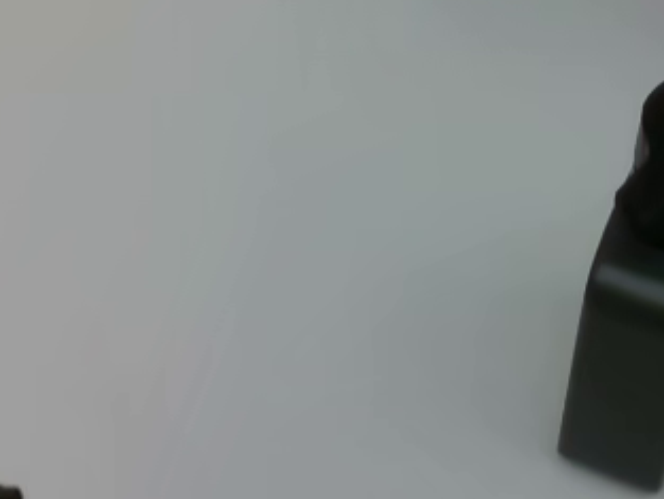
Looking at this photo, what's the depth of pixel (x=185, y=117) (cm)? Approx. 46.3cm.
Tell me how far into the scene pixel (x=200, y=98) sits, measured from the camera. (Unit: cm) Approx. 46.7cm.
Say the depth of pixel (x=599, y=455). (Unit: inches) Approx. 14.5in.
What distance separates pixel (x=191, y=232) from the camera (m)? Approx. 0.437m.
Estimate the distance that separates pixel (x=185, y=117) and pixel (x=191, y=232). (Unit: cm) Approx. 4.9cm.
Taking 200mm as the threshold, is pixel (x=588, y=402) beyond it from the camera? Yes.
